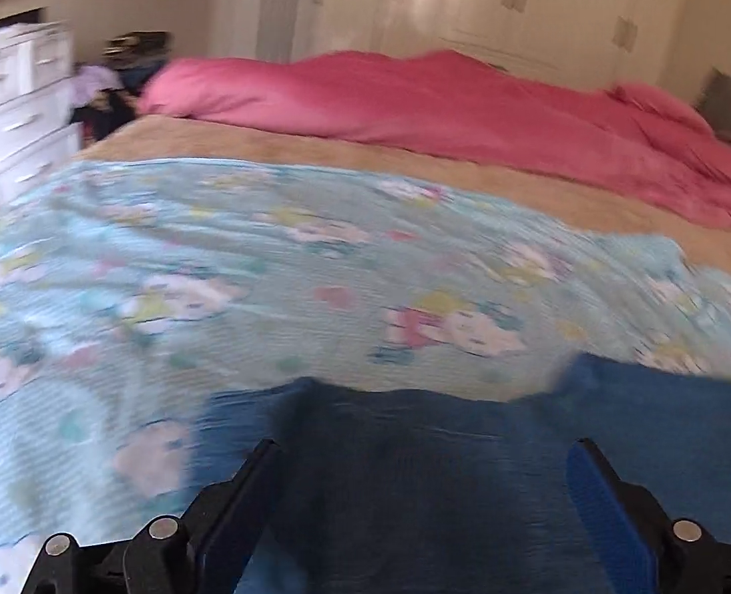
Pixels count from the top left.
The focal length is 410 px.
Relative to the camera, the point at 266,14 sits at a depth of 2659 mm.
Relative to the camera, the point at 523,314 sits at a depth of 361 mm.
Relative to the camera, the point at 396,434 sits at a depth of 213 mm.
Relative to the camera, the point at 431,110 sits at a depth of 715 mm.
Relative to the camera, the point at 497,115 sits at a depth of 731 mm.
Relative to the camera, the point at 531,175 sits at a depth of 716 mm.
